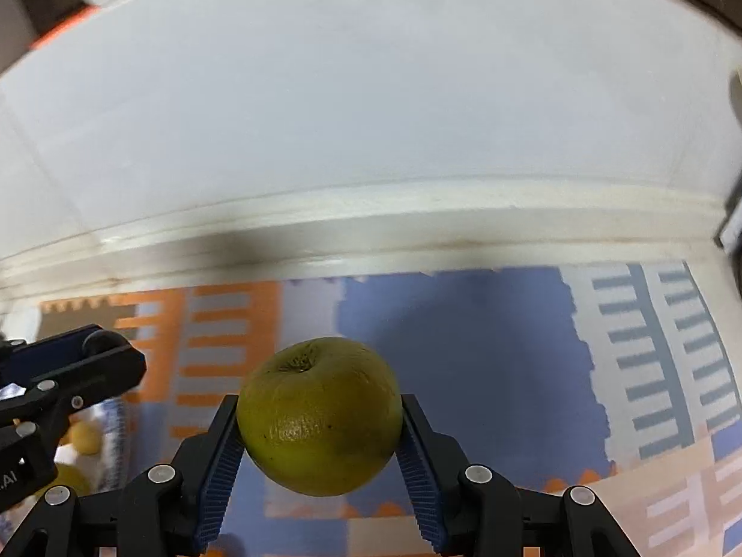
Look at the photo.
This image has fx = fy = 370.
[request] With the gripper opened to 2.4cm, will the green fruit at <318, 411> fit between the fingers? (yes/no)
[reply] no
